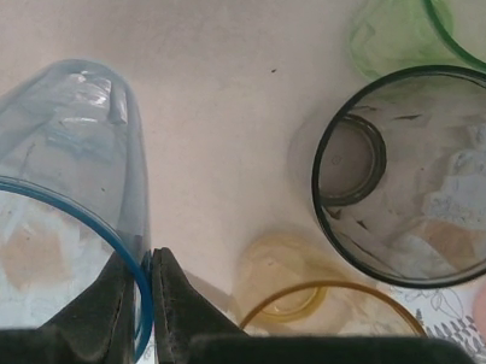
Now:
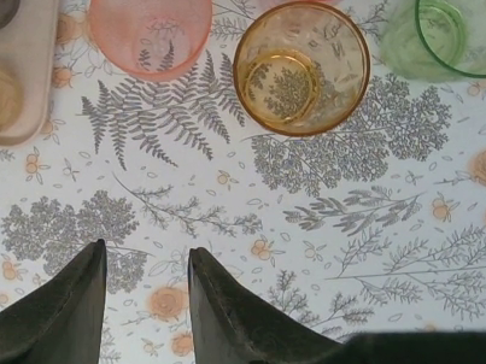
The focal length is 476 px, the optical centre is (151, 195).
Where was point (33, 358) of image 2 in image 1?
on the gripper
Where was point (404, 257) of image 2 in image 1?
out of view
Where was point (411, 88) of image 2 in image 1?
out of view
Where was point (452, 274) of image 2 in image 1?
out of view
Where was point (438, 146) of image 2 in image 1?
out of view
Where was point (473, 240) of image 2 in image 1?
out of view
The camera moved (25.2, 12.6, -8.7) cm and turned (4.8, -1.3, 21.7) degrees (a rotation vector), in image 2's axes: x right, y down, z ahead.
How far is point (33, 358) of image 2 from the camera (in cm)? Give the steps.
Match in image 1: it moves with the camera, so can't triangulate
Depth by eye ≈ 6.2 cm
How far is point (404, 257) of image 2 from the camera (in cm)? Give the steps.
Match in image 1: out of view, so can't triangulate
Depth by eye ≈ 38.3 cm
